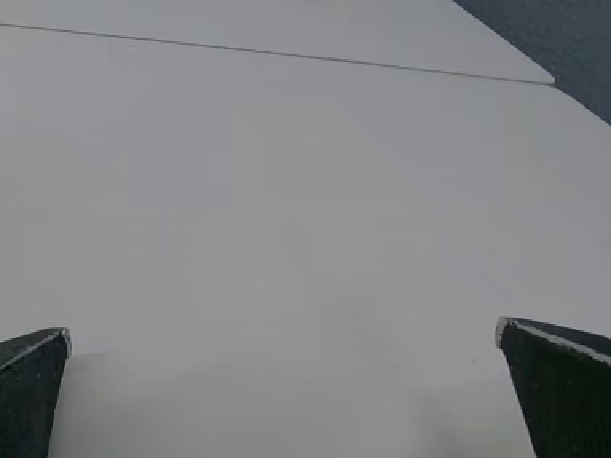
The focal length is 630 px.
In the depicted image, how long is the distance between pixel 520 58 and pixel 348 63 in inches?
6.00

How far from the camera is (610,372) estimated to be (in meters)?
0.08

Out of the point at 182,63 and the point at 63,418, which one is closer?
the point at 63,418

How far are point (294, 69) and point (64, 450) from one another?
19.6cm

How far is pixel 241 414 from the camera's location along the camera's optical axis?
0.11 metres

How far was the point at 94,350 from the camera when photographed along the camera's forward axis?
0.367 ft

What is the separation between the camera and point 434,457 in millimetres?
119

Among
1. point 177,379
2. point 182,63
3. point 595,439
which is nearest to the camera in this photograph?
point 595,439

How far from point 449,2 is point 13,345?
422 mm

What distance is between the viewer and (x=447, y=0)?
447 mm

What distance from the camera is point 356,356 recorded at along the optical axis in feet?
0.44

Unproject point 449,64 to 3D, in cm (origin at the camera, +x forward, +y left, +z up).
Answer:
(33.3, -7.2, 8.3)

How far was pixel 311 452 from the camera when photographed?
11.2 centimetres

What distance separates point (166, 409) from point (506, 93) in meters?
0.27

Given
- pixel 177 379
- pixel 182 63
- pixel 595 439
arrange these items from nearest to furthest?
1. pixel 595 439
2. pixel 177 379
3. pixel 182 63

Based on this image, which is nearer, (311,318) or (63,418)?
(63,418)

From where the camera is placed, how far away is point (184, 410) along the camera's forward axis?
0.359ft

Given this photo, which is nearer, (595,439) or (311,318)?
(595,439)

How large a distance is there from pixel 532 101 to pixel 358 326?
22.9 centimetres

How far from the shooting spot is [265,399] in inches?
4.64

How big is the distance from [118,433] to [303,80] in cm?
18.2

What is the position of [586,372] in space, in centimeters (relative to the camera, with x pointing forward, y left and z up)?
(8.2, -3.6, -1.8)

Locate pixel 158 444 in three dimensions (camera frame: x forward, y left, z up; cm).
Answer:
(10.2, 2.5, -3.7)
